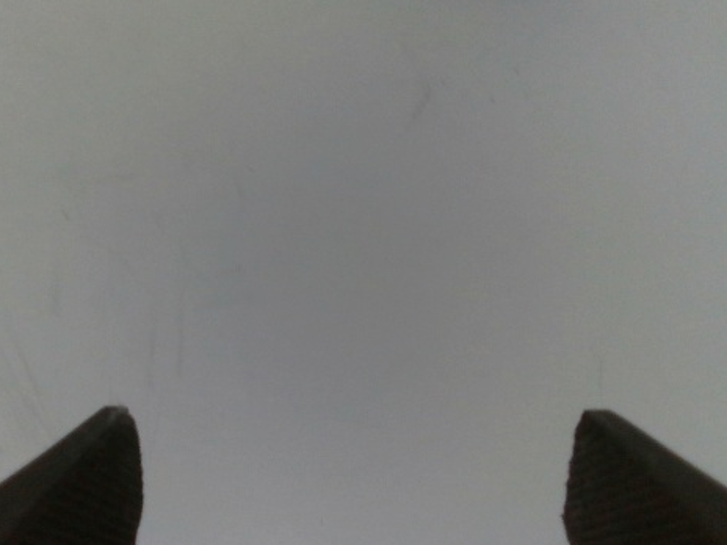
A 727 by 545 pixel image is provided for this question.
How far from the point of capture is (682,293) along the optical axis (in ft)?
0.898

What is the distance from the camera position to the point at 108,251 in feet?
0.888

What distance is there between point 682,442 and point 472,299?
0.305 feet

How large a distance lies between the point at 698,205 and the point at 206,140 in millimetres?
186

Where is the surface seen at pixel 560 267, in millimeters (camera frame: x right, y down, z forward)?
(74, -2, 273)

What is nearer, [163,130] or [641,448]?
[641,448]

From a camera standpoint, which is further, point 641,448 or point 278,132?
point 278,132

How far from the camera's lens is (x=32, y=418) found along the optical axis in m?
0.270

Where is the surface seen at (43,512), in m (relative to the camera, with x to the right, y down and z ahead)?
(-0.037, 0.028, 0.080)

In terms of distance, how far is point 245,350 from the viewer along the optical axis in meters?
0.272

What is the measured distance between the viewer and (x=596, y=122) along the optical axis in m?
0.273

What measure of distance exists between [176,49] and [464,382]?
0.170 metres

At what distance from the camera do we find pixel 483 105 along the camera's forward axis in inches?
10.73

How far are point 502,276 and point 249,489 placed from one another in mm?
127

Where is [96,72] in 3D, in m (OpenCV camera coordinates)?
(-0.105, -0.078, 0.271)

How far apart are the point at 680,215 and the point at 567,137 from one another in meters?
0.050

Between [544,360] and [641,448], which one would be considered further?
[544,360]

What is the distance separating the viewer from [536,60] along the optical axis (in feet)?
0.895

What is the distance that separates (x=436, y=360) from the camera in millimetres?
273

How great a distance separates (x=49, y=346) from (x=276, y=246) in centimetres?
9.8

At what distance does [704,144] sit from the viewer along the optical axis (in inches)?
10.77
